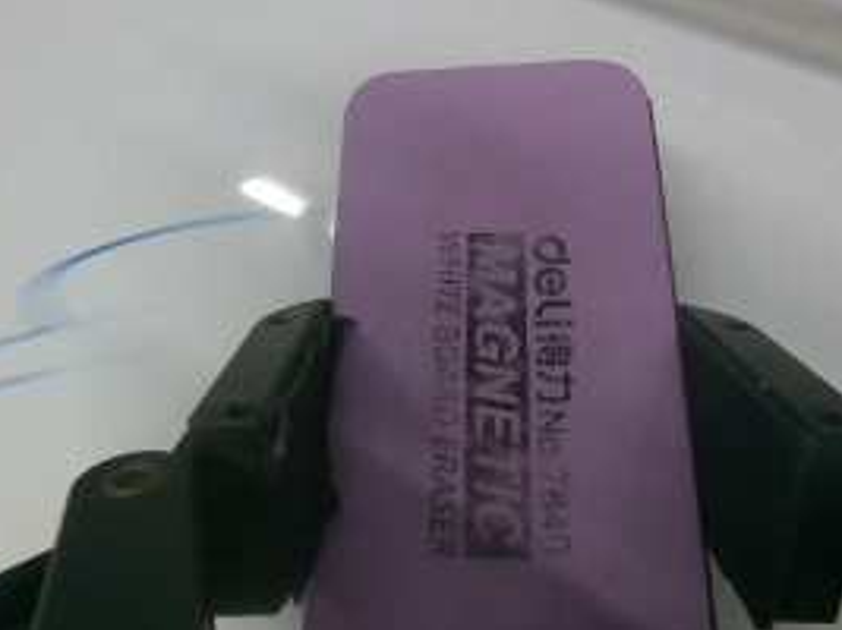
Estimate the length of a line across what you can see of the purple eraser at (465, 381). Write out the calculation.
Actual size ≈ 4.2 cm
Endpoints: (339, 381), (679, 381)
Size in the image = 679 − 339 = 340 px
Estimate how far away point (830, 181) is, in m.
0.134
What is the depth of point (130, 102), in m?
0.155
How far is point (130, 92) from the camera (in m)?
0.156
